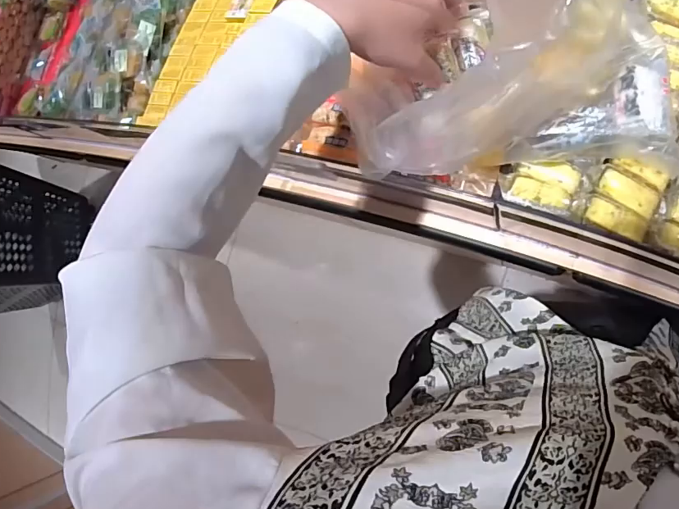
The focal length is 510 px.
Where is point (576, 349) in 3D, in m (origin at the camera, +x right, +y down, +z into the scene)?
(0.150, 0.059, 0.292)

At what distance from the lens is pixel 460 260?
137.8 cm

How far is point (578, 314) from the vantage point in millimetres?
390

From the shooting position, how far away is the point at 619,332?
35.1cm

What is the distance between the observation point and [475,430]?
21.4 cm

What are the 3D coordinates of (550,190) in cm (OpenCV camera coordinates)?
(17.6, -6.0, 40.5)

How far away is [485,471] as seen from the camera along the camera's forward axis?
0.605ft

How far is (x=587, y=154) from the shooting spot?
37.6 cm

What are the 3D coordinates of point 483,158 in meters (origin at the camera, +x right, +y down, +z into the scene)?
(0.118, -0.084, 0.414)

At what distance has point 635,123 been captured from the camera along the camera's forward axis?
328 millimetres

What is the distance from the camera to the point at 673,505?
16.5 cm

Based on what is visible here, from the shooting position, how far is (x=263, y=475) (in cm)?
19.6
